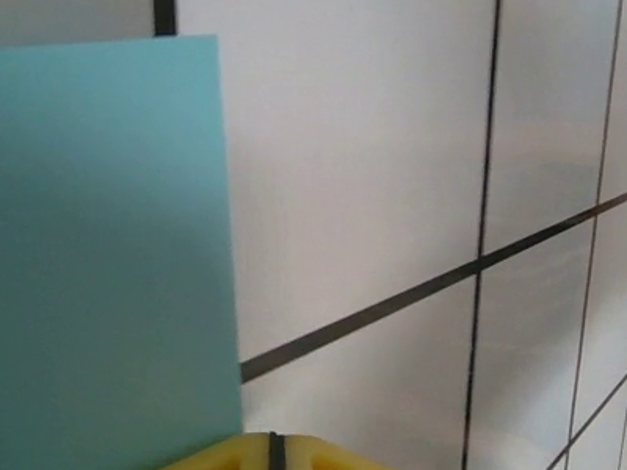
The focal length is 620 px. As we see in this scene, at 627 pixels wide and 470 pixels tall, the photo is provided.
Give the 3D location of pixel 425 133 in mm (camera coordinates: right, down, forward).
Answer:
(24, -22, 136)

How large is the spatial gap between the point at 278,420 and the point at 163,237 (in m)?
0.050

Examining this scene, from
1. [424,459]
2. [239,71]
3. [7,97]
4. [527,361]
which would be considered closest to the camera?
[7,97]

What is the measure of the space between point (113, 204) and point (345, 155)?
0.055 metres

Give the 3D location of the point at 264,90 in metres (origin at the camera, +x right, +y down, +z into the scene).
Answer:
(-0.008, -0.022, 0.096)

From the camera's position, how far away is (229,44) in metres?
0.089

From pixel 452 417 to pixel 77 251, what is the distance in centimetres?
13.0

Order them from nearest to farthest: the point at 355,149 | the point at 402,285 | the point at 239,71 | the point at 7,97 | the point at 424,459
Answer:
the point at 7,97 < the point at 239,71 < the point at 355,149 < the point at 402,285 < the point at 424,459

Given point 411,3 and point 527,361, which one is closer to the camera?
point 411,3

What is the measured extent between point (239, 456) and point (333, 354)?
0.042m

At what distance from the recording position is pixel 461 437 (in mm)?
177

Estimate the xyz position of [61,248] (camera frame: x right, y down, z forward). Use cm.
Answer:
(-2.7, 0.1, 6.5)

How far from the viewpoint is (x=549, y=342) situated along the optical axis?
22.5 centimetres

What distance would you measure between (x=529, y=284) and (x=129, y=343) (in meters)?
0.154

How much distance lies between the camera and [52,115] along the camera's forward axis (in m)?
0.062

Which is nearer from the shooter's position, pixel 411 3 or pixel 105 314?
pixel 105 314

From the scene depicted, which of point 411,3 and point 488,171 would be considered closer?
point 411,3

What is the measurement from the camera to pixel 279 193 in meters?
0.103

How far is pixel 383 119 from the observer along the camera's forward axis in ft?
0.403

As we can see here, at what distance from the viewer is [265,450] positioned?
8.4 cm

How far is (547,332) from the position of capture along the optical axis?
222mm

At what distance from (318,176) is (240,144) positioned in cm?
2.0

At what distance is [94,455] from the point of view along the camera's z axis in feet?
0.234
